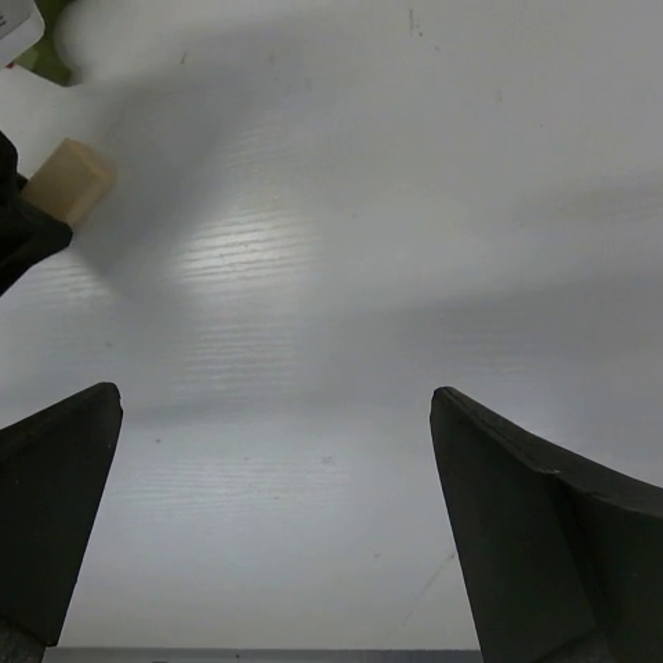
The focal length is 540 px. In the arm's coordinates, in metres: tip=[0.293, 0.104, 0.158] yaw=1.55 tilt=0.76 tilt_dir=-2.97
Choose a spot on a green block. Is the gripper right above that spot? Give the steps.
Green block: pixel (51, 57)
Where the gripper would land: (334, 330)
Gap right in the image: about -0.145 m
Gap up in the image: about 0.142 m
Image right, in the arm's axes = (cos(yaw), sin(yaw)) = (cos(1.55), sin(1.55)) = (0.021, 1.000)
Image up, in the arm's axes = (-sin(yaw), cos(yaw)) = (-1.000, 0.021)
Move = gap right * image right + gap up * image up = -0.145 * (0.021, 1.000) + 0.142 * (-1.000, 0.021) = (-0.145, -0.142) m
Goal = tip + move = (0.293, 0.104) + (-0.145, -0.142) = (0.148, -0.038) m
Length of the move = sqrt((-0.145)^2 + (-0.142)^2) = 0.203 m
Lined up (within 0.02 m)? 0.203 >= 0.02, so no
